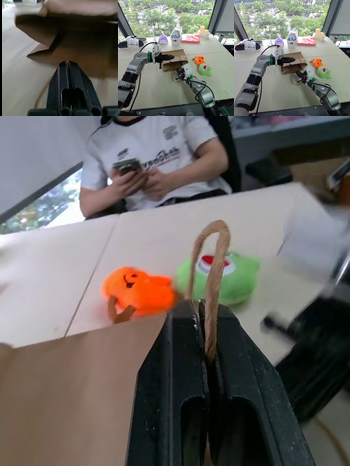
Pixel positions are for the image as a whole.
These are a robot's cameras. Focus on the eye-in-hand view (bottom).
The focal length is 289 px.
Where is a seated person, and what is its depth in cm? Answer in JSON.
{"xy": [152, 161], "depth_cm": 93.3}
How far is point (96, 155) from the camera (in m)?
1.02
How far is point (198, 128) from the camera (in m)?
0.92
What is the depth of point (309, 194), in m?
0.58
